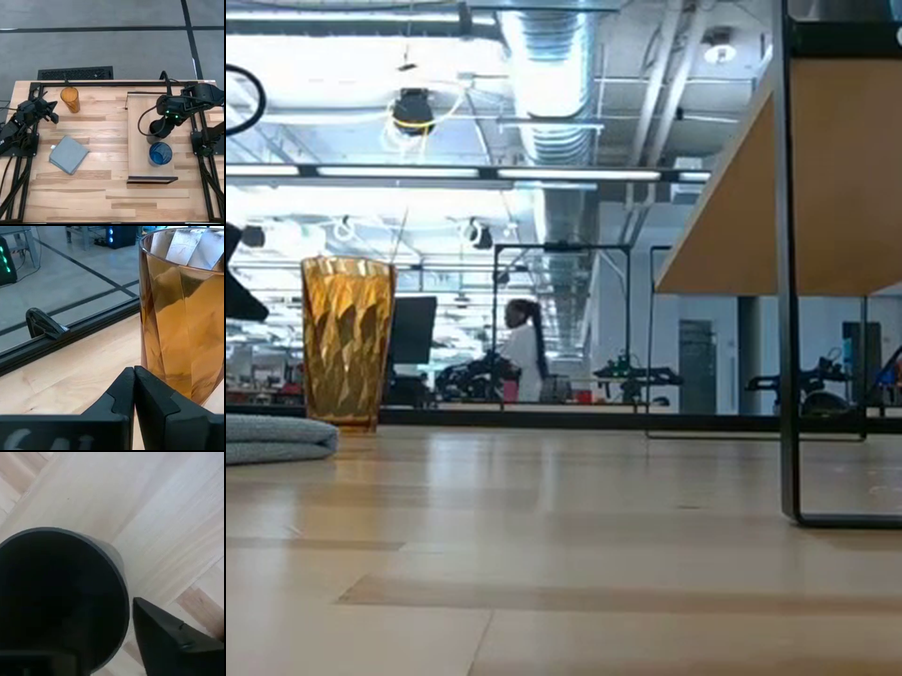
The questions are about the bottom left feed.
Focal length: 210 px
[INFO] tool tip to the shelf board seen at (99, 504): 139 mm
